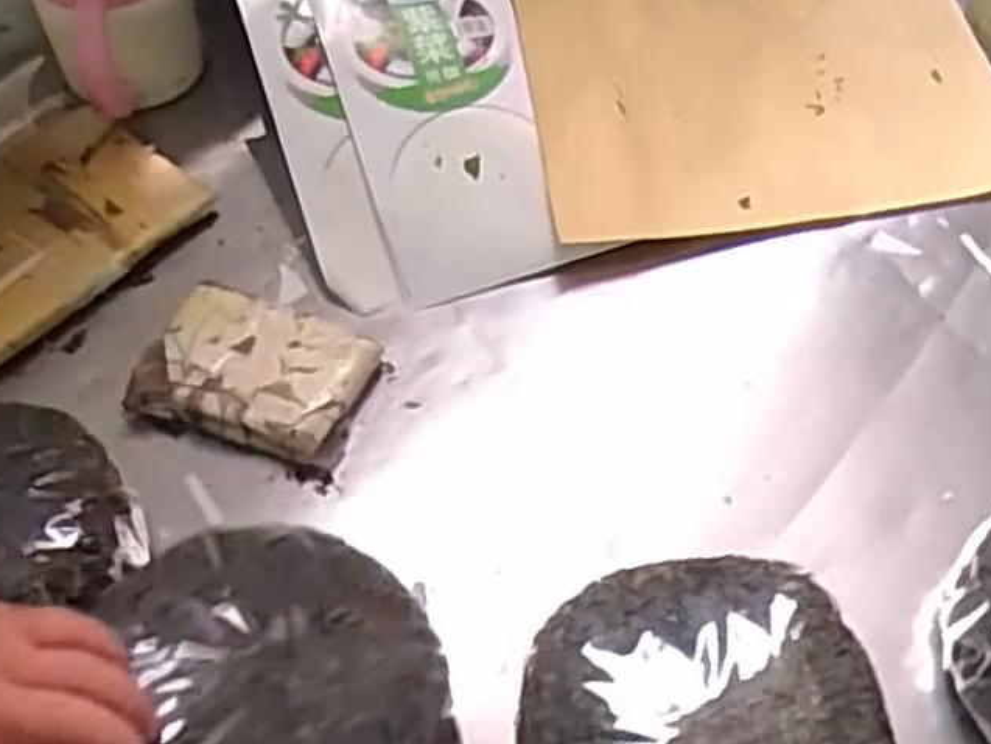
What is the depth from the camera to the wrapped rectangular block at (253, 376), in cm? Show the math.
Edge pixels: (147, 346), (355, 410)
Actual size parallel to the image plane ~ 15.2 cm
Size in the image = sqrt((355 - 147)**2 + (410 - 346)**2) = 218 px
Focal length ~ 1130 px
Depth = focal length * actual size / size in the image = 1130 * 15.2 / 218 = 78.8 cm
